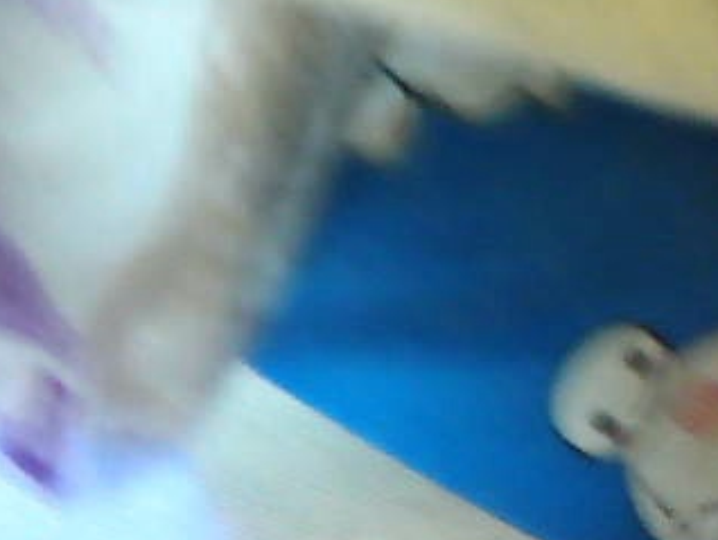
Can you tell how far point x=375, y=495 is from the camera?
Close to 6.6 in.
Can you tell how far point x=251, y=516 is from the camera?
Close to 6.7 in.
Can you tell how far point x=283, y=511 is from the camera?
Close to 6.7 in.
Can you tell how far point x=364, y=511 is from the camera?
Close to 6.6 in.
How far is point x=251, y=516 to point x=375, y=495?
Roughly 0.8 in in a straight line.
